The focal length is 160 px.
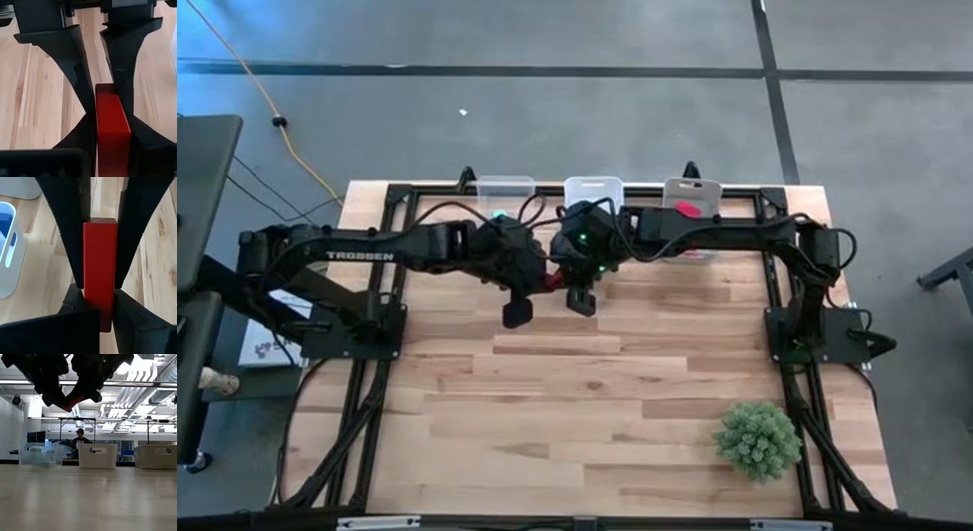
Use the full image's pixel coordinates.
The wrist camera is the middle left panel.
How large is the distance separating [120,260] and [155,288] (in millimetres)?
240

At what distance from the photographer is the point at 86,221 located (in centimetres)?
6.9

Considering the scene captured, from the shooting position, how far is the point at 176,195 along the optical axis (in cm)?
39.3

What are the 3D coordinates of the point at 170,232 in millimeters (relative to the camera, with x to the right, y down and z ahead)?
(183, -74, 342)

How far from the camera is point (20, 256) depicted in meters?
0.286

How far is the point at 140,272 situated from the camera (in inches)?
11.79

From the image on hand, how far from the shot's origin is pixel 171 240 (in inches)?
13.14

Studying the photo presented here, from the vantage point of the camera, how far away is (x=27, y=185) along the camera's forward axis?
0.331m

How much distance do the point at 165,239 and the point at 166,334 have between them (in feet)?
1.126

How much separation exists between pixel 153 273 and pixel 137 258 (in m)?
0.042

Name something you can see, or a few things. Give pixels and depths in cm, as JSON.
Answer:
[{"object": "red block", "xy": [99, 276], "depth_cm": 7.3}]

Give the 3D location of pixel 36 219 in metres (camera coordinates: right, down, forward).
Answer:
(-0.110, -0.098, 0.345)

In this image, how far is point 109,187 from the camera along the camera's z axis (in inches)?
15.57

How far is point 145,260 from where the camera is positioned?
0.310m

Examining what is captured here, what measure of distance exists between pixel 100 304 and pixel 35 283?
0.750 feet

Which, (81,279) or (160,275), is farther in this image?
(160,275)

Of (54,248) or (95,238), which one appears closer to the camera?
(95,238)

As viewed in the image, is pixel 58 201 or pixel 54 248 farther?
pixel 54 248
